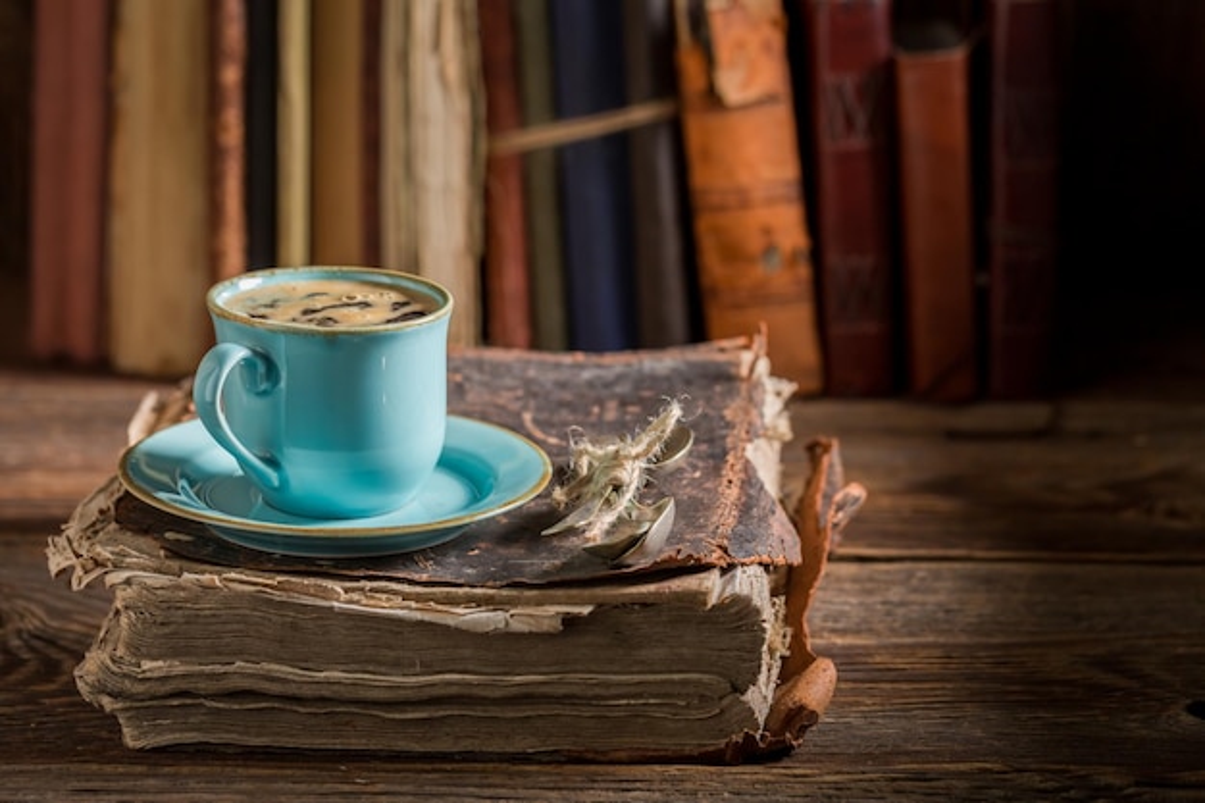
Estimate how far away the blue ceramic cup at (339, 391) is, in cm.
85.7
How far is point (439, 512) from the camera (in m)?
0.879
